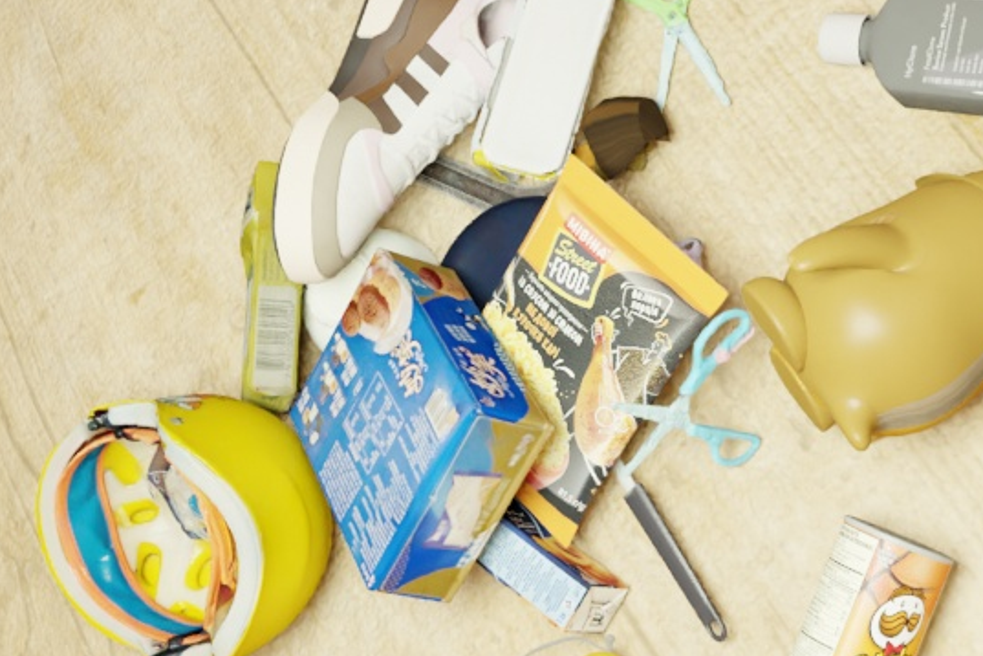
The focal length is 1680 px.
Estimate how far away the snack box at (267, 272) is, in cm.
128.6
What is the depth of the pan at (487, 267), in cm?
118.3
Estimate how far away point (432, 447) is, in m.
1.133
